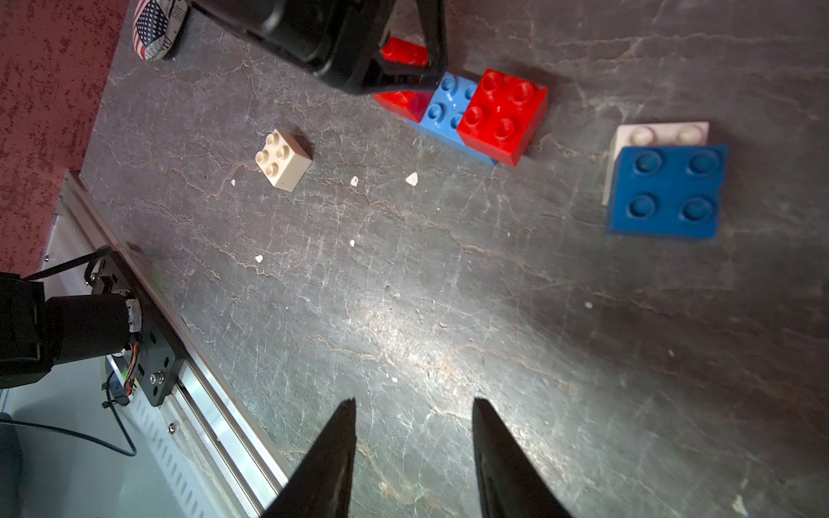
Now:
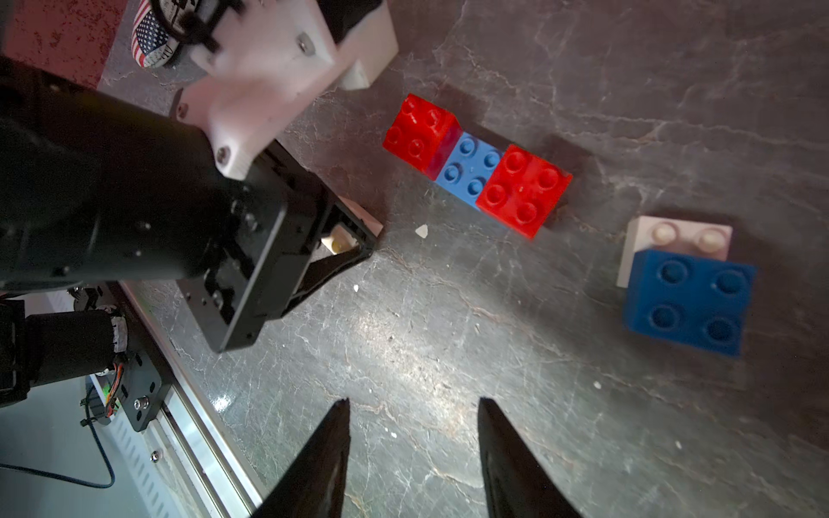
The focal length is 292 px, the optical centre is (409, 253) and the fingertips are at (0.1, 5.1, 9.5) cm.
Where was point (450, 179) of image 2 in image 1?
[434, 117]
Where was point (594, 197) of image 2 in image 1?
[576, 122]
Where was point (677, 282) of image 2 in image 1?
[651, 171]
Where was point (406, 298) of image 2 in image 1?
[399, 245]
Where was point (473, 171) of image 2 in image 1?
[455, 107]
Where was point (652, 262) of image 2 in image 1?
[627, 157]
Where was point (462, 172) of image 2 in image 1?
[445, 110]
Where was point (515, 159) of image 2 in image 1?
[490, 79]
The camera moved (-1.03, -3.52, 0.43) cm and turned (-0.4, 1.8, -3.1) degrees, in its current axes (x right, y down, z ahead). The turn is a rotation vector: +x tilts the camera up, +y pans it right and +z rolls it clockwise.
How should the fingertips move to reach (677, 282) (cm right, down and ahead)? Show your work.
In image 1: (651, 171)
Lens distortion: small
Corrected for the turn = (651, 171) rotated by (0.4, -1.8, 3.1) degrees = (640, 184)
Parallax in y = 184 − 282 = -98 px
Pixels from centre = 184 − 253 = -69 px
Depth = (focal length × move down − pixels from centre × move ahead) / parallax = (292 × (-3.52) − (-69) × 0.43) / (-98) = (-1027.84 − (-29.67)) / (-98) = -998.17 / (-98) = 10.2 cm
Right of the camera = (x − centre x) × depth / focal length = (677 − 409) × 10.2 / 292 = 9.4 cm
Down from the camera = (y − centre y) × depth / focal length = (282 − 253) × 10.2 / 292 = 1.0 cm
Offset = (right, down, depth) − fingertips = (9.4, 1.0, 10.2) − (0.1, 5.1, 9.5) = (9.3, -4.1, 0.7) cm
Between the fingers? no
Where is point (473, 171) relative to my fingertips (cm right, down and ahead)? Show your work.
In image 1: (455, 107)
Lens distortion: small
Corrected for the turn = (455, 107) rotated by (0.4, -1.8, 3.1) degrees = (454, 108)
Parallax in y = 108 − 171 = -63 px
Pixels from centre = 108 − 253 = -145 px
Depth = (focal length × move down − pixels from centre × move ahead) / parallax = (292 × (-3.52) − (-145) × 0.43) / (-63) = (-1027.84 − (-62.35)) / (-63) = -965.49 / (-63) = 15.3 cm
Right of the camera ≈ 3.4 cm
Down from the camera ≈ -4.0 cm
Offset = (right, down, depth) − fingertips = (3.4, -4.0, 15.3) − (0.1, 5.1, 9.5) = (3.3, -9.1, 5.8) cm
Between the fingers? no
